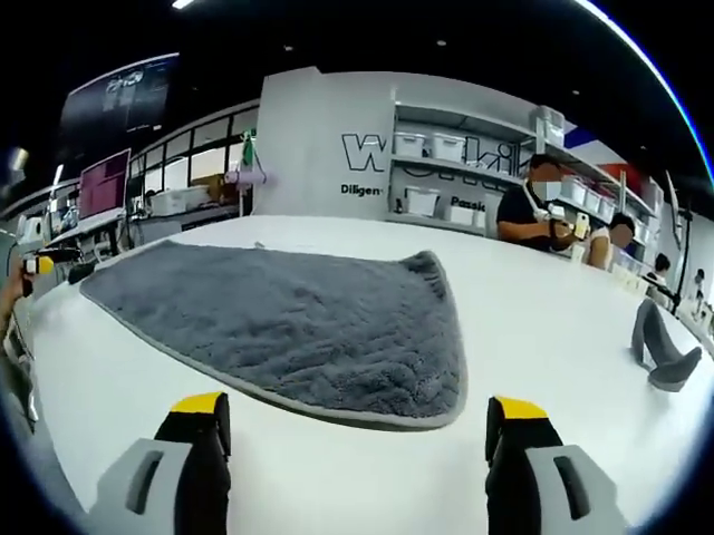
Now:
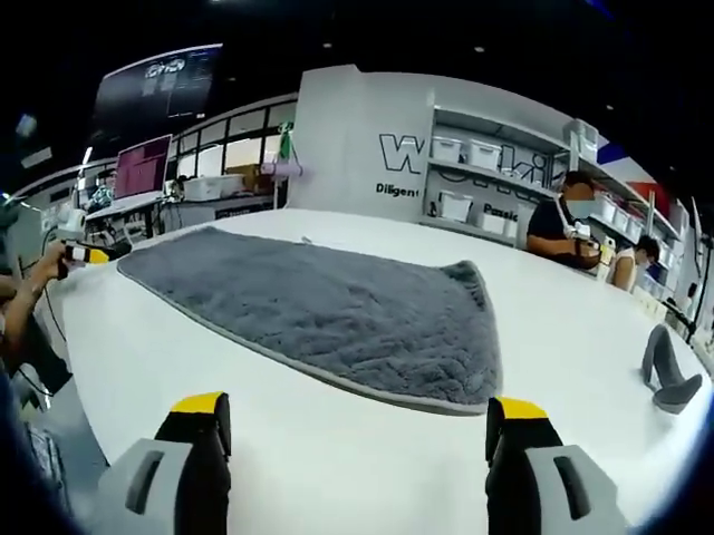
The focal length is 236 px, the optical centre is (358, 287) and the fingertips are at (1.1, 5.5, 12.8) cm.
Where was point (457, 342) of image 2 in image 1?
[410, 343]
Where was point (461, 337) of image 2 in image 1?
[415, 336]
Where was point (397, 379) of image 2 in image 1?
[331, 391]
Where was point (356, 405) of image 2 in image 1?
[289, 420]
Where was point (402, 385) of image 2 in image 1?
[336, 398]
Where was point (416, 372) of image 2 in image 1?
[353, 382]
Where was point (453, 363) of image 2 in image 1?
[400, 369]
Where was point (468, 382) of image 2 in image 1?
[419, 390]
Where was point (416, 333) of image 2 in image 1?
[363, 336]
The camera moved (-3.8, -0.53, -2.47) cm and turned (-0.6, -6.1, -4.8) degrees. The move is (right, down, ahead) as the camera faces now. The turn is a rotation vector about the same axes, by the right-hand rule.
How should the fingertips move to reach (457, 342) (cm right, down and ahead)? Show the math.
Same point in image 1: (410, 343)
Lens distortion: too large to triangulate
Depth ≈ 21.3 cm
Right of the camera ≈ 9.8 cm
Down from the camera ≈ 5.5 cm
Offset = (right, down, depth) - fingertips = (9.8, 5.5, 21.3) - (1.1, 5.5, 12.8) = (8.7, 0.0, 8.5) cm
Between the fingers? no
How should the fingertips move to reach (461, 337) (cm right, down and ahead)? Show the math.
Same point in image 1: (415, 336)
Lens distortion: too large to triangulate
Depth ≈ 22.3 cm
Right of the camera ≈ 10.6 cm
Down from the camera ≈ 5.1 cm
Offset = (right, down, depth) - fingertips = (10.6, 5.1, 22.3) - (1.1, 5.5, 12.8) = (9.5, -0.4, 9.5) cm
Between the fingers? no
